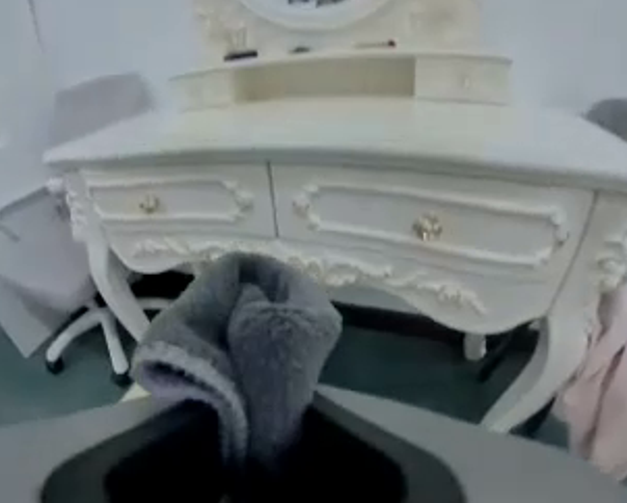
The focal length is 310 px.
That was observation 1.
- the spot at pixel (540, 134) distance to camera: 13.7 inches
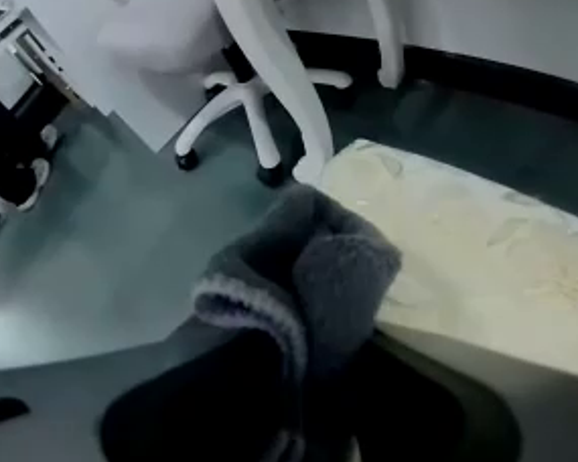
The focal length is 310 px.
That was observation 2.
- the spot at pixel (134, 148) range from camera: 41.6 inches
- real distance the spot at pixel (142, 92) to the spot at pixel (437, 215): 38.2 inches
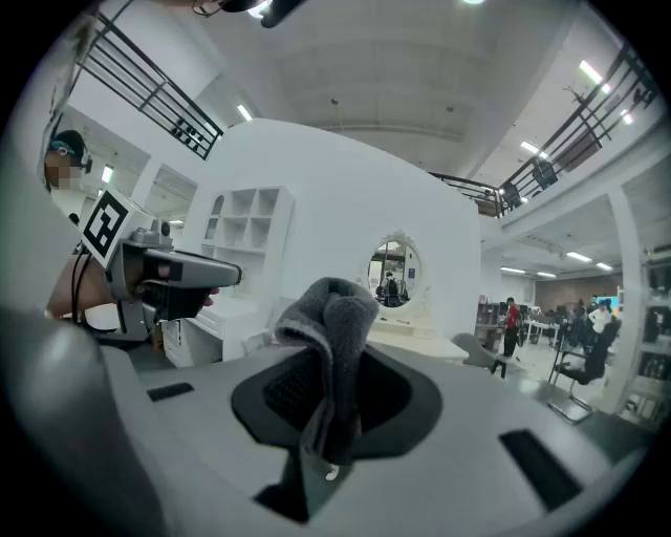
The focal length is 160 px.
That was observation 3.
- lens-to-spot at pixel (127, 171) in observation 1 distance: 16.7 inches
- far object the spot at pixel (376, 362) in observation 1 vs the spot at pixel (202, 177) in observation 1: the spot at pixel (376, 362) in observation 1
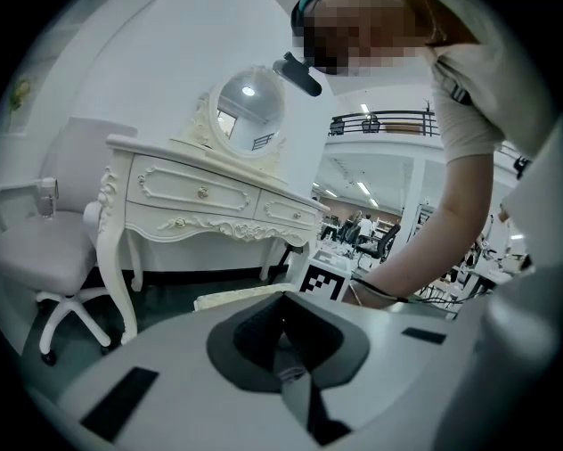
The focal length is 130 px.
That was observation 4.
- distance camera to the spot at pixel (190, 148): 18.5 inches
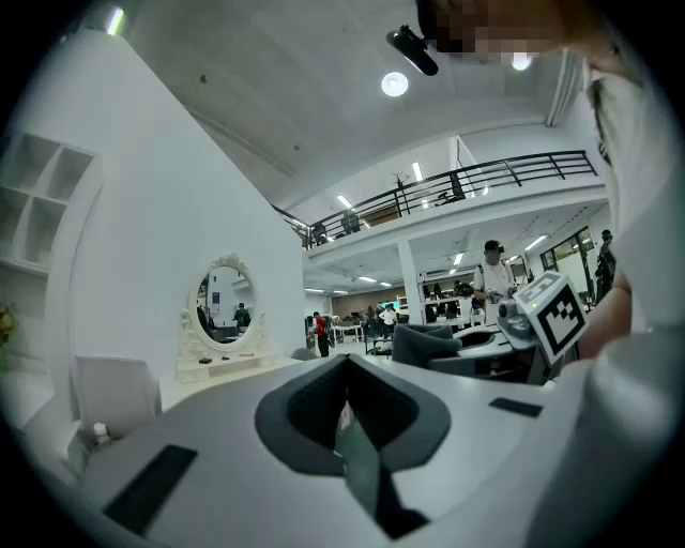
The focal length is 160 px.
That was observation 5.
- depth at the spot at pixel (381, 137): 122.2 inches
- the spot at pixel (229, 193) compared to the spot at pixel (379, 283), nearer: the spot at pixel (229, 193)
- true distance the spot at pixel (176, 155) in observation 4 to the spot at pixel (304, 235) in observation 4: 24.2 inches
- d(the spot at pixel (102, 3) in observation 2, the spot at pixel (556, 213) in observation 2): 39.4 inches
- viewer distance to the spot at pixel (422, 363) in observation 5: 6.3 inches
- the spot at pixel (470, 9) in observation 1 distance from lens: 19.7 inches
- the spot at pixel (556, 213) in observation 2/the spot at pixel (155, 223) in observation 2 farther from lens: the spot at pixel (155, 223) in observation 2
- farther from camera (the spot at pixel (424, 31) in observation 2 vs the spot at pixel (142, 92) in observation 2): the spot at pixel (142, 92) in observation 2
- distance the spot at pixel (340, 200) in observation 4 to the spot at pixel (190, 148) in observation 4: 227.8 inches
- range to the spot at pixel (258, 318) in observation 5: 46.9 inches
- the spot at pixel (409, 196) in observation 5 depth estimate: 124.0 inches
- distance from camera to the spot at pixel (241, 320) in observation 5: 43.6 inches
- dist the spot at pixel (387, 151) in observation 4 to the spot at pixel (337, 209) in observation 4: 141.2 inches
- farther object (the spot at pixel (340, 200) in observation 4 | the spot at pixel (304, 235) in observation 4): the spot at pixel (340, 200) in observation 4
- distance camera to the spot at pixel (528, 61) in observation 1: 20.9 inches
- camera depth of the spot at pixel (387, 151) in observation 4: 78.5 inches
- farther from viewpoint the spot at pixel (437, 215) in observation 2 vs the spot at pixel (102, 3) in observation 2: the spot at pixel (102, 3) in observation 2
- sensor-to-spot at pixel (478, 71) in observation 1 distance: 18.8 inches
